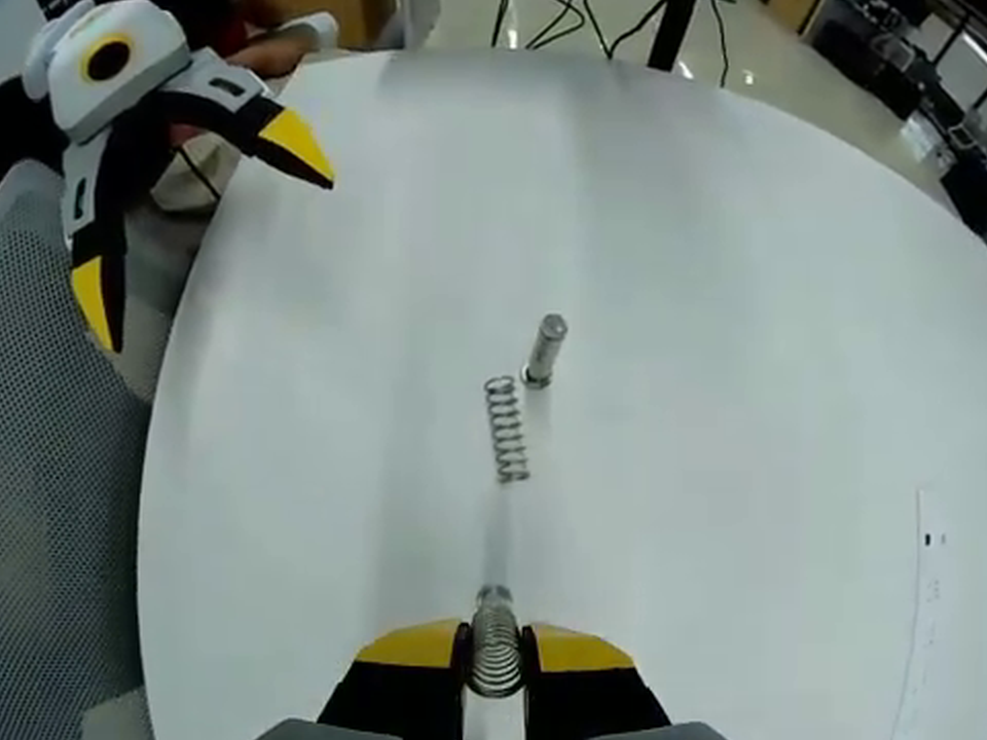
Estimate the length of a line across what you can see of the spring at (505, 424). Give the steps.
True size ~ 5.5 cm
Edge pixels: (499, 376), (514, 480)
Size in pixels = sqrt((514 - 499)**2 + (480 - 376)**2) = 105 px
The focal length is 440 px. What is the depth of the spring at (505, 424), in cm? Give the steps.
Distance = focal length * true size / size in pixels = 440 * 5.5 / 105 = 23.0 cm
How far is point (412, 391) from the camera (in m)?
0.228
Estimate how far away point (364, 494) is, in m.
0.215
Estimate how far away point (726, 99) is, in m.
0.315
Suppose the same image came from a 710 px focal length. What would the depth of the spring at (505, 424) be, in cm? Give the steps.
Distance = focal length * true size / size in pixels = 710 * 5.5 / 105 = 37.2 cm
